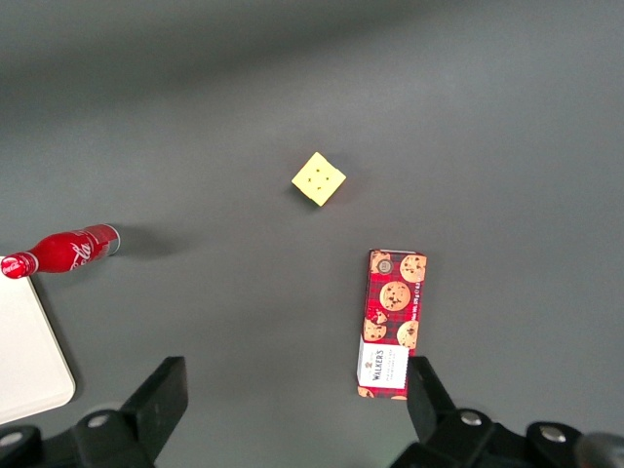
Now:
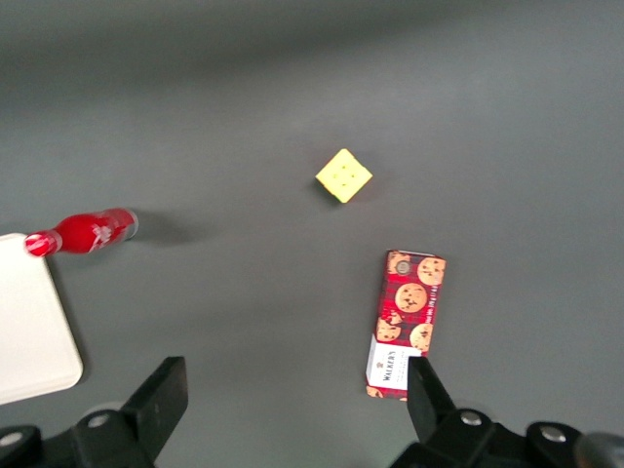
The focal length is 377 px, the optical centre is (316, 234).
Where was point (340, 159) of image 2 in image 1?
[314, 163]
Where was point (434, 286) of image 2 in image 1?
[417, 283]
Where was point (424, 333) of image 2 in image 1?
[410, 331]
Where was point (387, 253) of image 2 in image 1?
[369, 252]
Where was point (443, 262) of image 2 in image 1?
[424, 259]
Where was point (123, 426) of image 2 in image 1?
on the gripper
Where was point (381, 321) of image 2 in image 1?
[367, 321]
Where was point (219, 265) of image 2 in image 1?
[203, 275]
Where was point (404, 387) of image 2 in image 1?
[394, 386]
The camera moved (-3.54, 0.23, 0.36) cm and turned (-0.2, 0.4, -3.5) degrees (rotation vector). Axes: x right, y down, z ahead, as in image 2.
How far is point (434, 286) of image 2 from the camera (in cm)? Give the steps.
Same point in image 1: (417, 283)
Lens distortion: small
Without the rotation = (417, 283) rotated by (0.2, -0.4, 3.5) degrees = (411, 288)
Shift in x = 411 - 434 = -23 px
Pixels from centre = 411 - 316 = 95 px
Depth = (focal length · move right - pixels from centre · move ahead) / shift = (377 · (-3.54) - 95 · 0.36) / (-23) = (-1334.58 - 34.2) / (-23) = -1368.78 / (-23) = 59.5 cm
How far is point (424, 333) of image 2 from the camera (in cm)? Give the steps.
Same point in image 1: (410, 331)
Lens distortion: small
Without the rotation = (410, 331) rotated by (0.2, -0.4, 3.5) degrees = (401, 335)
Shift in x = 401 - 424 = -23 px
Pixels from centre = 401 - 316 = 85 px
Depth = (focal length · move right - pixels from centre · move ahead) / shift = (377 · (-3.54) - 85 · 0.36) / (-23) = (-1334.58 - 30.6) / (-23) = -1365.18 / (-23) = 59.4 cm
